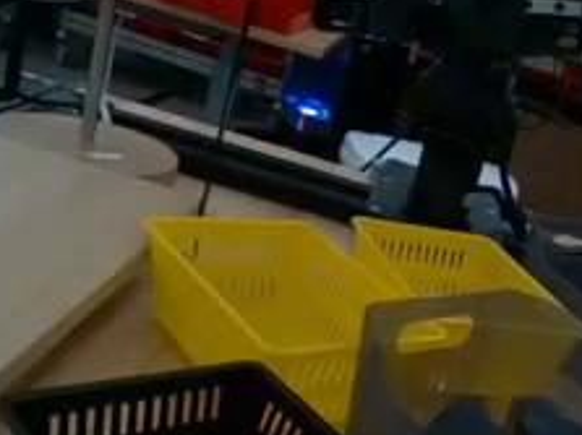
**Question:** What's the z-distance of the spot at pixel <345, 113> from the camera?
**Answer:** 275.1 cm

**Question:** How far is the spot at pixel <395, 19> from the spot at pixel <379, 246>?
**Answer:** 15.4 cm

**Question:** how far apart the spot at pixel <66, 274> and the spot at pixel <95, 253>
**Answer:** 3.3 cm

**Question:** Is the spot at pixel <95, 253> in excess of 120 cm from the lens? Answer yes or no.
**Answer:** no

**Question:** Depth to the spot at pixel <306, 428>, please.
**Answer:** 36.2 cm

